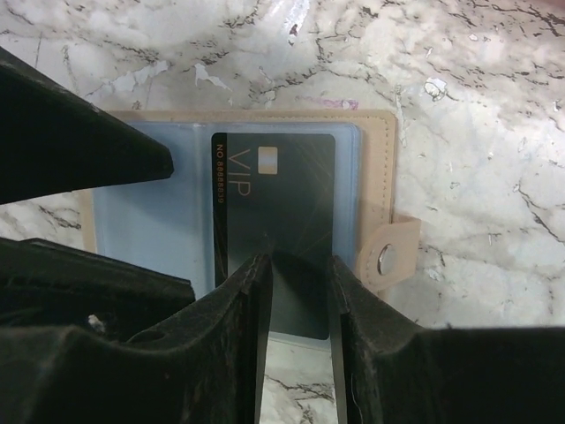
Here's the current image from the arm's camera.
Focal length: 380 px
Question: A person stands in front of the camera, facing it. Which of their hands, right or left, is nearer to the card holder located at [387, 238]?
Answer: left

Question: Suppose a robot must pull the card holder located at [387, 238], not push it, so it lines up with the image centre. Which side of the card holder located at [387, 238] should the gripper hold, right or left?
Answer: left

